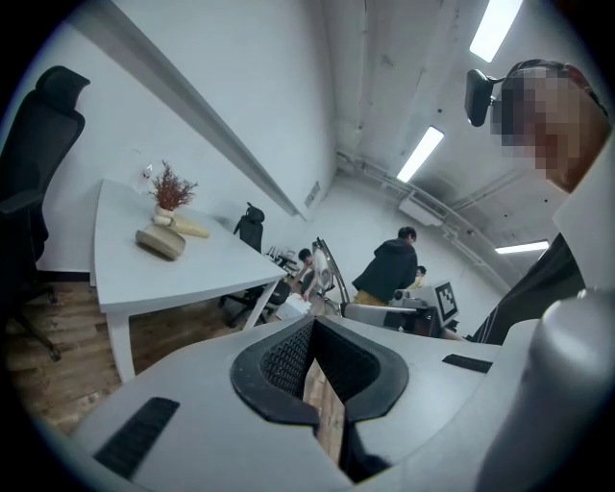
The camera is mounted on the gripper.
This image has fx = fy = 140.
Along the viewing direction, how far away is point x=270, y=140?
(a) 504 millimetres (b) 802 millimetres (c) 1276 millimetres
(c)
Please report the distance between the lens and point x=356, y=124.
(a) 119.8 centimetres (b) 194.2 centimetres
(b)
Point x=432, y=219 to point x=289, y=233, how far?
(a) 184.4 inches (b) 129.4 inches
(b)
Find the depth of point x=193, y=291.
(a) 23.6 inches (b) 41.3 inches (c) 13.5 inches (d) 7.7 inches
(c)
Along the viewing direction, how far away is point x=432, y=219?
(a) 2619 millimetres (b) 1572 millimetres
(a)
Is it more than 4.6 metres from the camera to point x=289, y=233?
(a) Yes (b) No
(b)
